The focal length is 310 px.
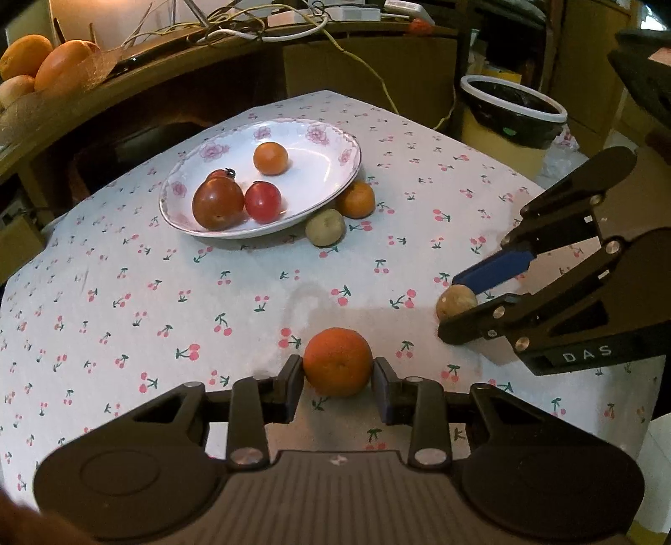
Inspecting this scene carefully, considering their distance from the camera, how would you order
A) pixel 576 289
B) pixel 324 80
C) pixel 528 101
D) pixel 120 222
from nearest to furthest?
pixel 576 289
pixel 120 222
pixel 324 80
pixel 528 101

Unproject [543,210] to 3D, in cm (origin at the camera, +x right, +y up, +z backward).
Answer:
(11.8, 4.6, -14.6)

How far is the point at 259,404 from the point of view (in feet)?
0.287

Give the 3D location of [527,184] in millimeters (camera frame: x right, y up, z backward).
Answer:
(196, 111, -267)

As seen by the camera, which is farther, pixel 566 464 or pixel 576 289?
pixel 576 289

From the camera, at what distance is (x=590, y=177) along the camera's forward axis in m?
0.120

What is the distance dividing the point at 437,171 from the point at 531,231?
0.527 feet

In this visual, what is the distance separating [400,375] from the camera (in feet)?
0.547

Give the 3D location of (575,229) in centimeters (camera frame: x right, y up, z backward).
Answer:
(12.4, 3.2, -12.6)

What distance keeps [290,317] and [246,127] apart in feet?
0.749

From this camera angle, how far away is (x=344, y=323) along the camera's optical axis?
189 mm

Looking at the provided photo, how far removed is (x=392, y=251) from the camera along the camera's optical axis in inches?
8.71

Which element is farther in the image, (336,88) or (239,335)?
(336,88)

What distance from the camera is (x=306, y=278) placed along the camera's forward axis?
0.693 ft

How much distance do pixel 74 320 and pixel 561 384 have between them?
365 millimetres

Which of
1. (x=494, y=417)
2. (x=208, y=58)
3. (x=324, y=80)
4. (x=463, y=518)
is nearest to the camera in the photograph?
(x=463, y=518)

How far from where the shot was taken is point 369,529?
3.9cm

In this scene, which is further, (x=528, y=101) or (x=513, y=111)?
(x=528, y=101)

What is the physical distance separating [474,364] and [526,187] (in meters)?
0.211

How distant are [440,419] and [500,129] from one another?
63.5cm

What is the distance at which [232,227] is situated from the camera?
0.234m

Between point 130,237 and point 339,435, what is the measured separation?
0.841ft

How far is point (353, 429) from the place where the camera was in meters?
0.150
